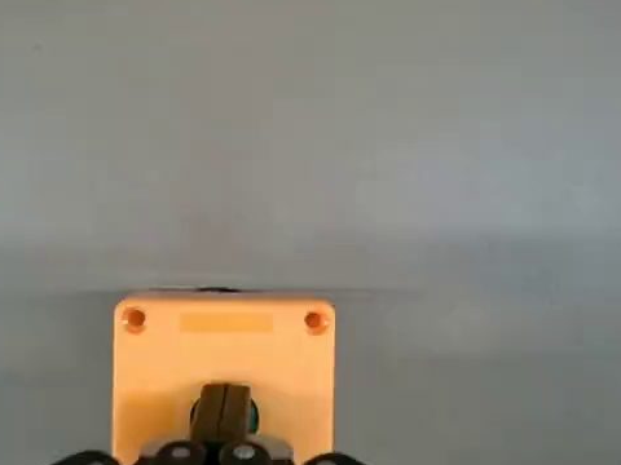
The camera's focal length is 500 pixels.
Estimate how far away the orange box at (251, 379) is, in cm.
17.0
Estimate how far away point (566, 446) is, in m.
0.245
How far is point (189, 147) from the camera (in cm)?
23.0
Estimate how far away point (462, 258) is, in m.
0.239
